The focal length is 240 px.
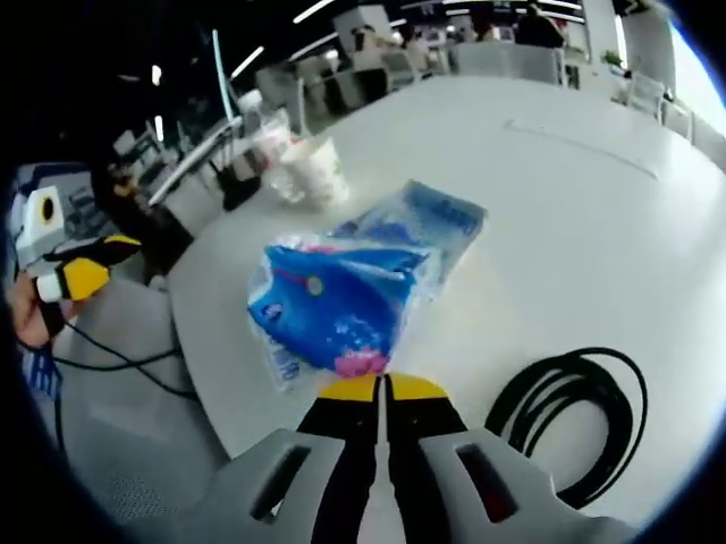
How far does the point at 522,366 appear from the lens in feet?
0.397

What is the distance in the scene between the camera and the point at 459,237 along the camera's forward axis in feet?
0.595

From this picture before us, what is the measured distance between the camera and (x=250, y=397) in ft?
0.531

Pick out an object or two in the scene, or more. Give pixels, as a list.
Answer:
- cable [573,421]
- soft blue pack [342,296]

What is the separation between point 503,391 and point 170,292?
49.1 cm

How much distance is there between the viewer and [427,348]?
151mm

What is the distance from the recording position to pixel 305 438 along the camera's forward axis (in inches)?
2.11

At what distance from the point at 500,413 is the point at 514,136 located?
372mm

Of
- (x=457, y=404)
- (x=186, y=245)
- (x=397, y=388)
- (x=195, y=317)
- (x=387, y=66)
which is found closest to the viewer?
(x=397, y=388)

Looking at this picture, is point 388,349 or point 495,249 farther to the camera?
point 495,249

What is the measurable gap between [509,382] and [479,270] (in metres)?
0.090

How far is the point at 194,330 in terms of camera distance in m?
0.236

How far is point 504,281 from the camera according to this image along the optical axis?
162 mm

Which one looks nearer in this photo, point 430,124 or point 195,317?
point 195,317

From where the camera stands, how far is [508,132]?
0.992 feet

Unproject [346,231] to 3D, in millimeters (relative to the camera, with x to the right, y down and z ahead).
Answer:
(-27, -35, 239)

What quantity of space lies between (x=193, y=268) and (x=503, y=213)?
0.461 meters

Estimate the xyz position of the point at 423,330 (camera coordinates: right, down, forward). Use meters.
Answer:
(0.034, 0.044, 0.160)
